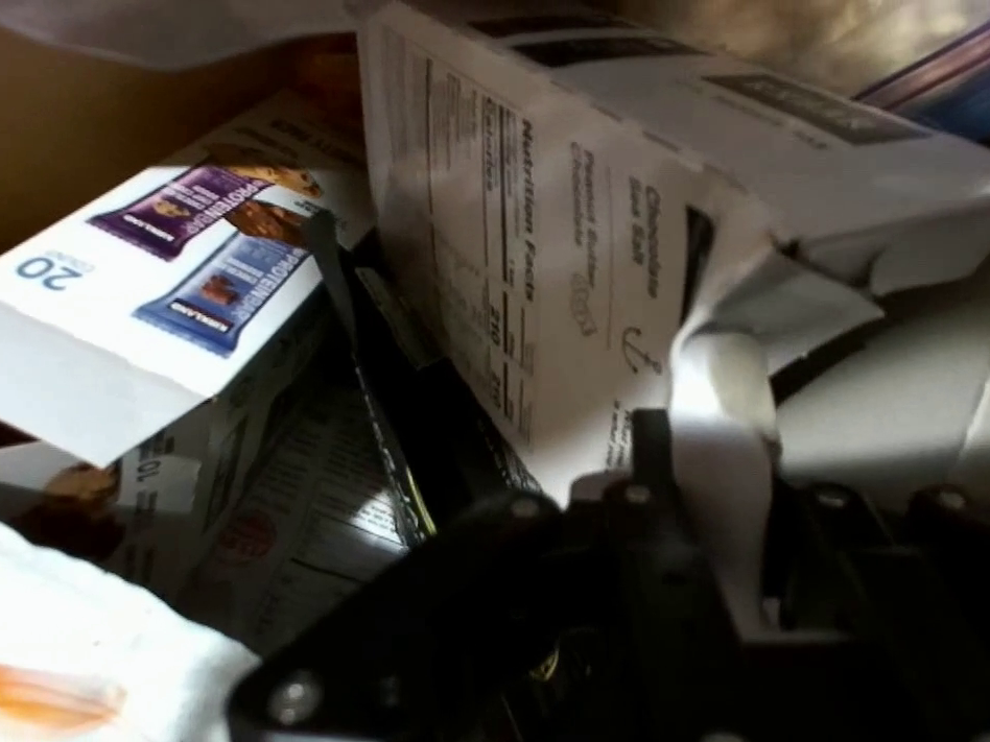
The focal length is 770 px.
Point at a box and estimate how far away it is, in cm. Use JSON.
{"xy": [128, 337], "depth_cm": 23.8}
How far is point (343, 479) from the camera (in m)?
0.43
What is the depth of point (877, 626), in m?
0.09
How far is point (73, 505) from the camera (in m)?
0.23
